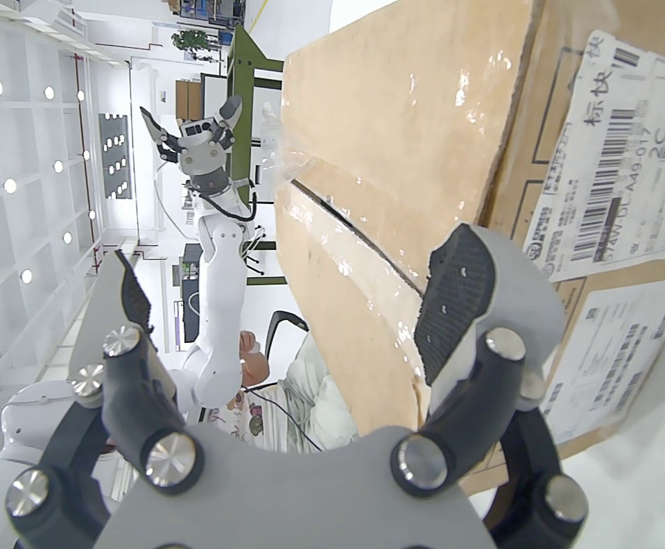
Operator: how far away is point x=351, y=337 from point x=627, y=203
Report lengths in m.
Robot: 0.15
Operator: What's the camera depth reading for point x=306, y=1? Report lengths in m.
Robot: 2.43
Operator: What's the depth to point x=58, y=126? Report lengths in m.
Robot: 5.21
